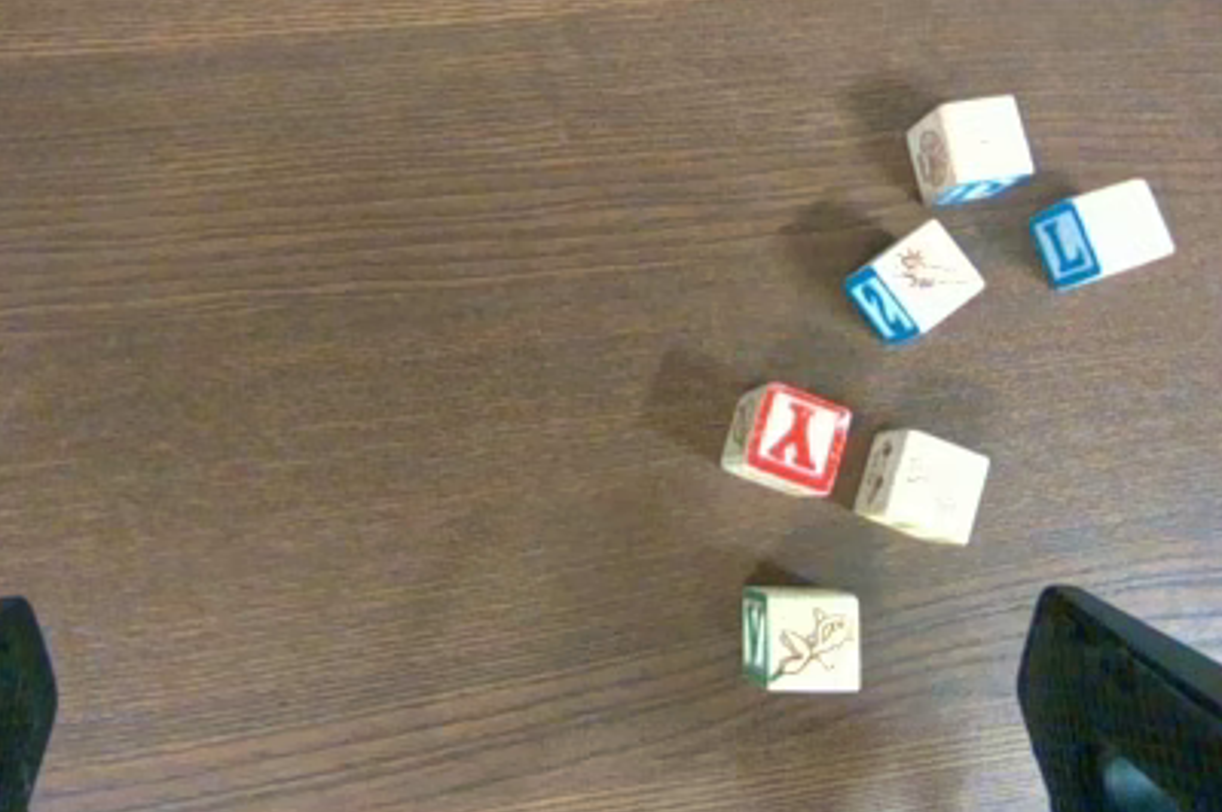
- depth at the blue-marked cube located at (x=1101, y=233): 36 centimetres
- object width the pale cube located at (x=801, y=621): 4 centimetres
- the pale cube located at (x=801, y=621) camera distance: 32 centimetres
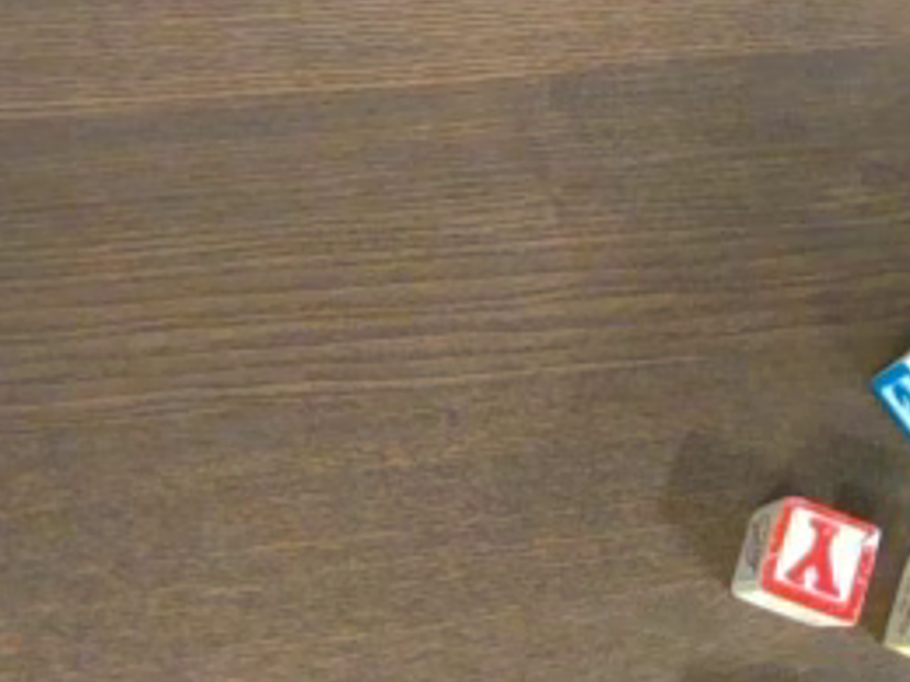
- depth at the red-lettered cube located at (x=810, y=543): 33 centimetres
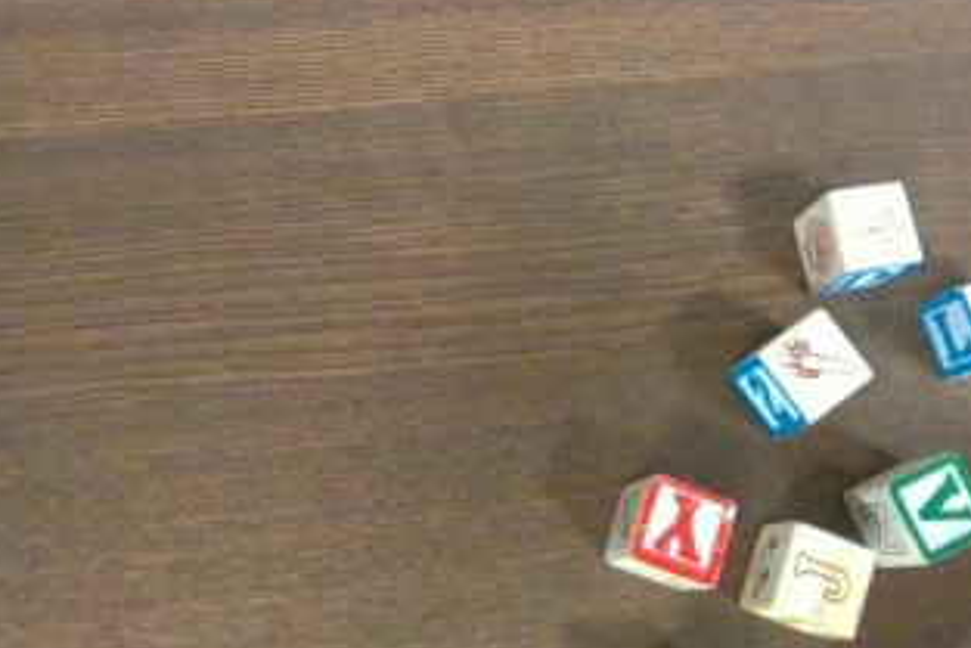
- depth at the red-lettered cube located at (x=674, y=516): 33 centimetres
